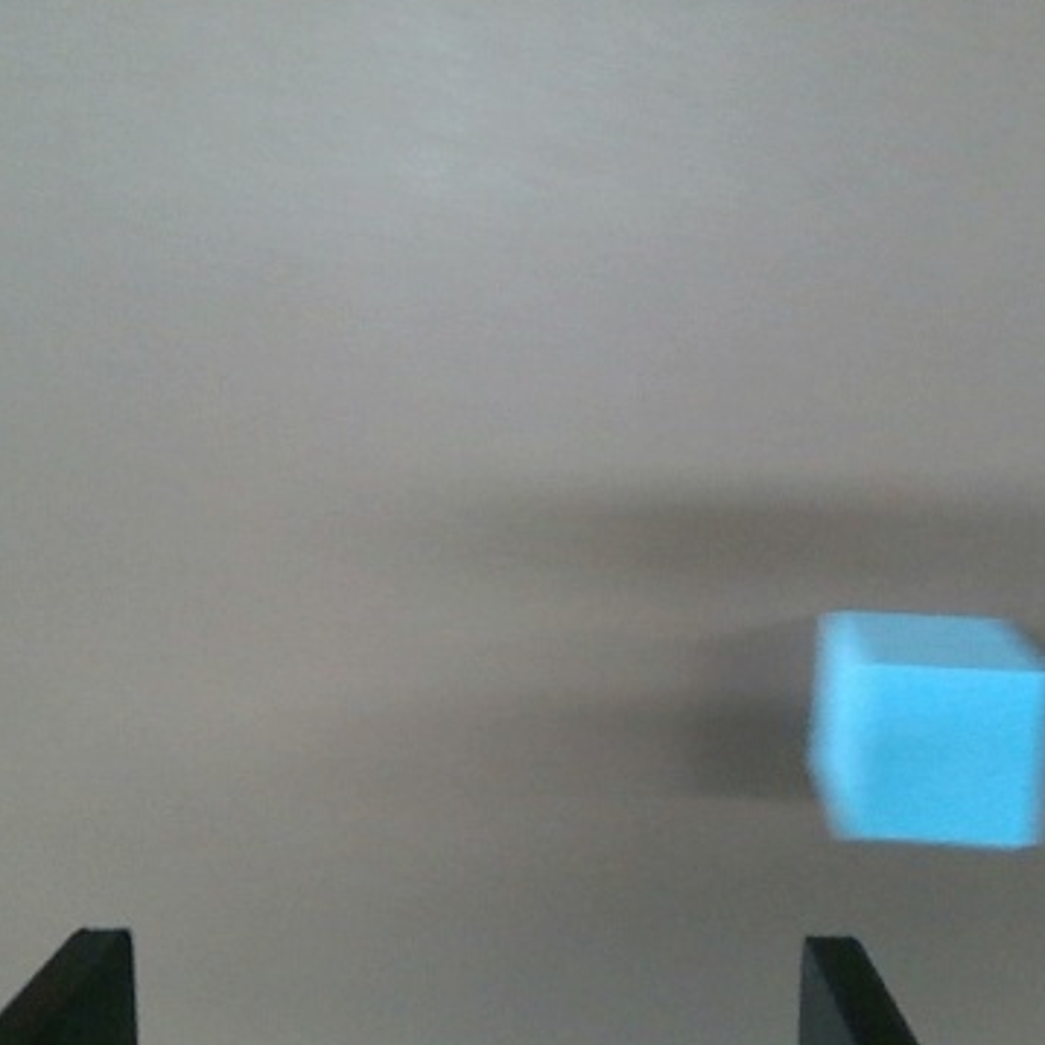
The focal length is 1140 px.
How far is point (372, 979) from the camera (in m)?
0.46
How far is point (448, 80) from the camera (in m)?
0.38
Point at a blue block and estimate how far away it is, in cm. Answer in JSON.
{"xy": [932, 704], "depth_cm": 35.0}
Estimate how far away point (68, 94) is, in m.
0.39
